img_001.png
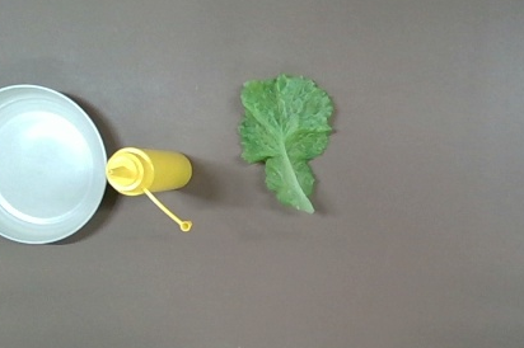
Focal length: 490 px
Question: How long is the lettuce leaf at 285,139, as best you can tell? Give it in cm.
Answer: 15.6 cm

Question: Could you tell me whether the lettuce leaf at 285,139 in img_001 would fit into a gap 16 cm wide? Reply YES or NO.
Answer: YES

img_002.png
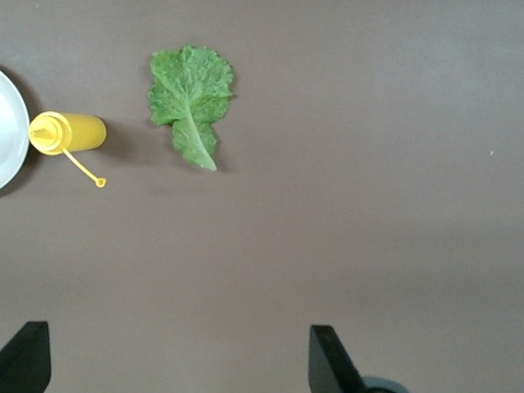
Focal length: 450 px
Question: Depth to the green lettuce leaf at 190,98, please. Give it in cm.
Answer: 59.2 cm

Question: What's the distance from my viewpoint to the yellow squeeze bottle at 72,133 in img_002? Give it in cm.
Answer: 49.2 cm

